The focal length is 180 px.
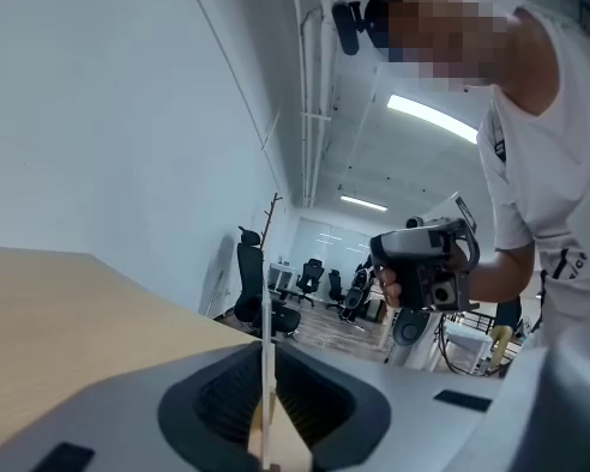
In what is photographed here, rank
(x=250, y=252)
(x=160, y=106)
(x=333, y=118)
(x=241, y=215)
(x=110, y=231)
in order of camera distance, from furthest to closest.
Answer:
(x=333, y=118), (x=241, y=215), (x=250, y=252), (x=160, y=106), (x=110, y=231)

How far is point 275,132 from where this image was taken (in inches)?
77.87

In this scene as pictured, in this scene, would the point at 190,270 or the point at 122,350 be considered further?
the point at 190,270

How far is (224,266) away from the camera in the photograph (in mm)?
1601

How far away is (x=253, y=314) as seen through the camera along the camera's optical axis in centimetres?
126.5

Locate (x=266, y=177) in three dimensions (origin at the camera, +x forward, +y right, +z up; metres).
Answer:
(2.159, -0.331, 0.715)

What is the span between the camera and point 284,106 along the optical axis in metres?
2.007

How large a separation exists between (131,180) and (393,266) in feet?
2.821

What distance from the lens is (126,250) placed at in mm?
574

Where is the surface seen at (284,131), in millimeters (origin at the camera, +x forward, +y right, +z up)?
(2287, -105, 1411)

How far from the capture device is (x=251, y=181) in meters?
1.739

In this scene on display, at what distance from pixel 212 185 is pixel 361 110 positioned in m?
2.602

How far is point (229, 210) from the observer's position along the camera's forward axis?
4.746 ft

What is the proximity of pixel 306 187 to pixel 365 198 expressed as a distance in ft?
5.405

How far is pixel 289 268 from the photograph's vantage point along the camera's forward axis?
3966mm

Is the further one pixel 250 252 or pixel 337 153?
pixel 337 153

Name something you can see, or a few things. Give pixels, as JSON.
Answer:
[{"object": "card", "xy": [265, 314]}]

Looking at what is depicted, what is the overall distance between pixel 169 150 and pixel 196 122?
23.6cm
